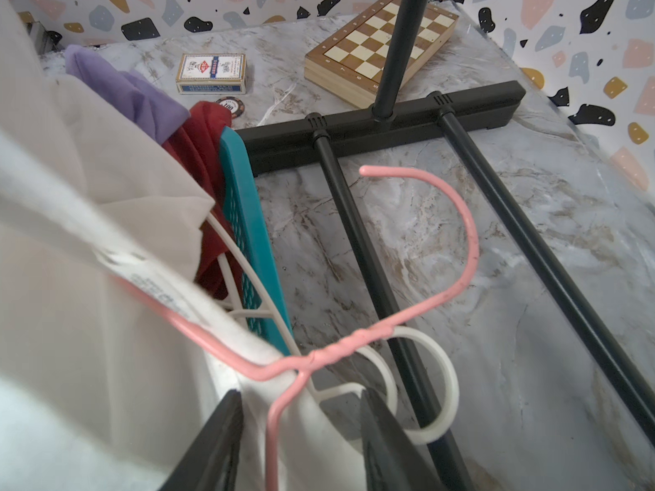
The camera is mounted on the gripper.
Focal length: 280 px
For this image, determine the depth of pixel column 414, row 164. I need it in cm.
about 35.1 cm
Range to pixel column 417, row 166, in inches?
about 13.8 in
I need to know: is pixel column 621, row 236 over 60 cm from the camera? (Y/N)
N
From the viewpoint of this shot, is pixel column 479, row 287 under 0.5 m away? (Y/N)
Y
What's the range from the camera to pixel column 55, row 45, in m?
about 0.436 m
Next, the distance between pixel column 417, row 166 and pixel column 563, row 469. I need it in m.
about 0.282 m
